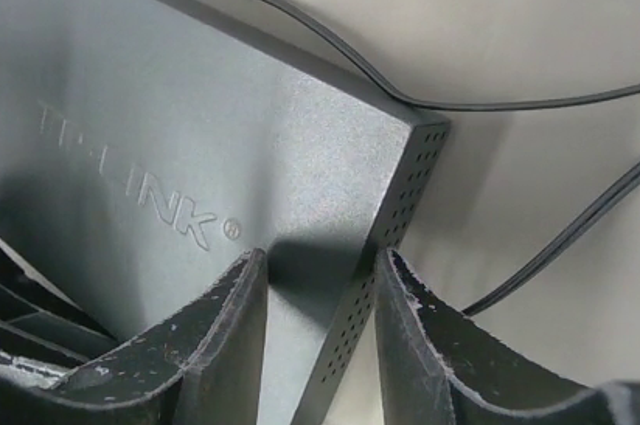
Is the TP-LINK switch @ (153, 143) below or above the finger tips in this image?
The TP-LINK switch @ (153, 143) appears above the finger tips in the image.
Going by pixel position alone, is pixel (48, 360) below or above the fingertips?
In the picture, pixel (48, 360) is below the fingertips.
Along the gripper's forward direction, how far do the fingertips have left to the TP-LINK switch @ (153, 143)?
Approx. 39 mm.
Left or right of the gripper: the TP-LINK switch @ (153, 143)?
I'd say left.
